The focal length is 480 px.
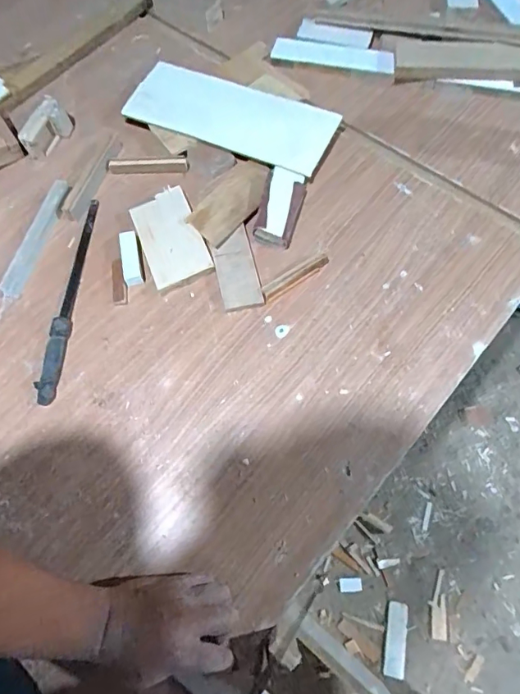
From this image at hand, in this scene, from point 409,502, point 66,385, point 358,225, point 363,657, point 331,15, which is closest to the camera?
point 66,385

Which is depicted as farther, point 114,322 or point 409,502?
point 409,502

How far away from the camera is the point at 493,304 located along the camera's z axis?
59.8 centimetres

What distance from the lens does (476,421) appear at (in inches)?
50.27

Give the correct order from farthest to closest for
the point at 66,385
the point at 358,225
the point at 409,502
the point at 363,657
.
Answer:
the point at 409,502
the point at 363,657
the point at 358,225
the point at 66,385

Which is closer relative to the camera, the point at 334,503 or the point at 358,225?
the point at 334,503

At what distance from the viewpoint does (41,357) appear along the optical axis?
597 mm

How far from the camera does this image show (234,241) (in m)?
0.641

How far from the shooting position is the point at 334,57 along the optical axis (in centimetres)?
76.9

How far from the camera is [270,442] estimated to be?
545 mm

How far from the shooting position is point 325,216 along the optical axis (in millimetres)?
663

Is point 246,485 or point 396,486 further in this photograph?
point 396,486

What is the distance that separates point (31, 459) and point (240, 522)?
256 mm

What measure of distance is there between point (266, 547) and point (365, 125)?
607mm

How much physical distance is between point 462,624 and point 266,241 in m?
1.026

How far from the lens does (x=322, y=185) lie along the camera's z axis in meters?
0.686

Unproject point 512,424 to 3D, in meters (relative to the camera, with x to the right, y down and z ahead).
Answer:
(0.670, 0.206, 1.270)

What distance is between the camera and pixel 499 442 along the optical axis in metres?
1.256

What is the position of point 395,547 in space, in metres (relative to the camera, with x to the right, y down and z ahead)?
(0.333, 0.491, 1.171)

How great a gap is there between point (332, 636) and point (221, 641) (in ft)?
2.611

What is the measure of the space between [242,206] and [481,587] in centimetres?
105.6

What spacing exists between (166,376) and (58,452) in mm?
151

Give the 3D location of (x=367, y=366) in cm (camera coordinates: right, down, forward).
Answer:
(12.9, 2.3, 57.5)
